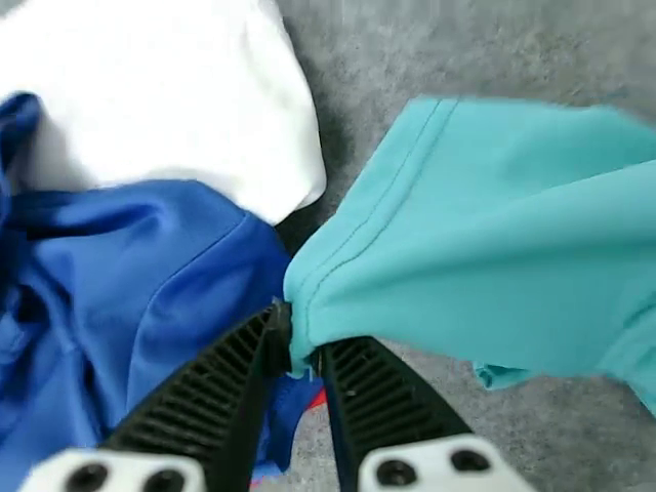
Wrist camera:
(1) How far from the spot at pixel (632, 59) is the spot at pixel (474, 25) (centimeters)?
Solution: 7
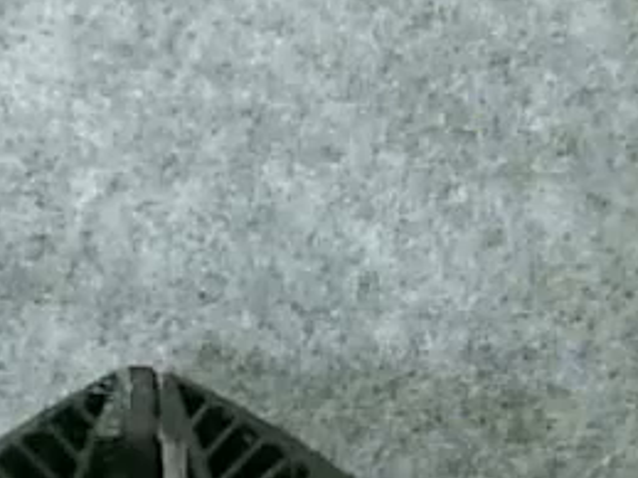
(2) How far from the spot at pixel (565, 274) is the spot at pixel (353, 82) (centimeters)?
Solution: 4
